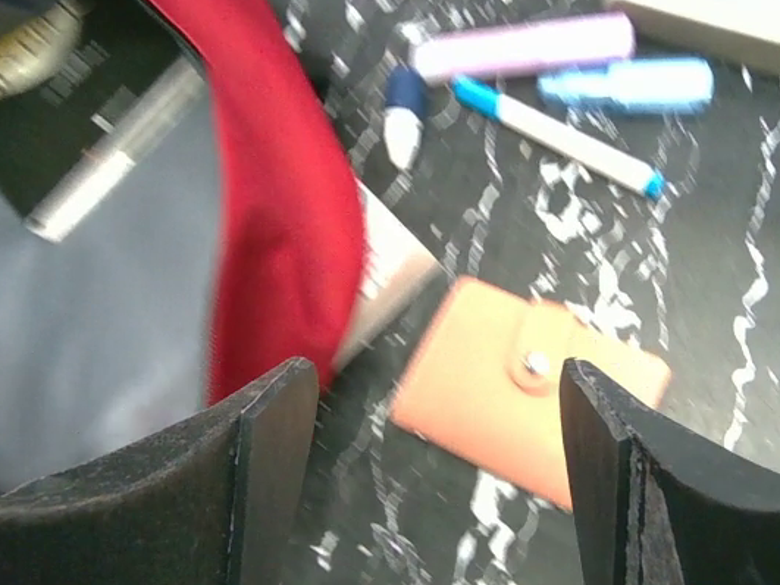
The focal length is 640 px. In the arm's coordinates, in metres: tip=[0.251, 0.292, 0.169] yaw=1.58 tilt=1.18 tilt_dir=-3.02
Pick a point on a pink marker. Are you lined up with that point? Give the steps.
Pink marker: at (523, 46)
Going straight down, the gripper lands at: (525, 427)
Error right in the picture ≈ 0.005 m
Error up in the picture ≈ 0.197 m
Picture right, in the arm's axes = (cos(yaw), sin(yaw)) = (cos(1.58), sin(1.58)) = (-0.009, 1.000)
Picture up, in the arm's axes = (-sin(yaw), cos(yaw)) = (-1.000, -0.009)
Move = error right × picture right + error up × picture up = 0.005 × (-0.009, 1.000) + 0.197 × (-1.000, -0.009) = (-0.197, 0.003) m
Goal = tip + move = (0.251, 0.292) + (-0.197, 0.003) = (0.054, 0.295) m
Distance to move = √((-0.197)² + 0.003²) = 0.197 m
Lined up (within 0.02 m)? 0.197 ≥ 0.02, so no
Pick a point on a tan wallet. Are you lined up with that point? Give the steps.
Tan wallet: at (529, 382)
Going straight down, the gripper lands at: (525, 427)
Error right in the picture ≈ 0.003 m
Error up in the picture ≈ 0.019 m
Picture right, in the arm's axes = (cos(yaw), sin(yaw)) = (cos(1.58), sin(1.58)) = (-0.009, 1.000)
Picture up, in the arm's axes = (-sin(yaw), cos(yaw)) = (-1.000, -0.009)
Move = error right × picture right + error up × picture up = 0.003 × (-0.009, 1.000) + 0.019 × (-1.000, -0.009) = (-0.019, 0.003) m
Goal = tip + move = (0.251, 0.292) + (-0.019, 0.003) = (0.232, 0.295) m
Distance to move = √((-0.019)² + 0.003²) = 0.019 m
Lined up (within 0.02 m)? 0.019 < 0.02, so yes
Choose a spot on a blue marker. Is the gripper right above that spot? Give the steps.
Blue marker: at (622, 84)
Going straight down, the gripper lands at: (525, 427)
Error right in the picture ≈ 0.054 m
Error up in the picture ≈ 0.169 m
Picture right, in the arm's axes = (cos(yaw), sin(yaw)) = (cos(1.58), sin(1.58)) = (-0.009, 1.000)
Picture up, in the arm's axes = (-sin(yaw), cos(yaw)) = (-1.000, -0.009)
Move = error right × picture right + error up × picture up = 0.054 × (-0.009, 1.000) + 0.169 × (-1.000, -0.009) = (-0.169, 0.052) m
Goal = tip + move = (0.251, 0.292) + (-0.169, 0.052) = (0.082, 0.344) m
Distance to move = √((-0.169)² + 0.052²) = 0.177 m
Lined up (within 0.02 m)? 0.177 ≥ 0.02, so no
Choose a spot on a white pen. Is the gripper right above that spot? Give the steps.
White pen: at (563, 140)
Going straight down, the gripper lands at: (525, 427)
Error right in the picture ≈ 0.022 m
Error up in the picture ≈ 0.144 m
Picture right, in the arm's axes = (cos(yaw), sin(yaw)) = (cos(1.58), sin(1.58)) = (-0.009, 1.000)
Picture up, in the arm's axes = (-sin(yaw), cos(yaw)) = (-1.000, -0.009)
Move = error right × picture right + error up × picture up = 0.022 × (-0.009, 1.000) + 0.144 × (-1.000, -0.009) = (-0.144, 0.021) m
Goal = tip + move = (0.251, 0.292) + (-0.144, 0.021) = (0.107, 0.313) m
Distance to move = √((-0.144)² + 0.021²) = 0.146 m
Lined up (within 0.02 m)? 0.146 ≥ 0.02, so no
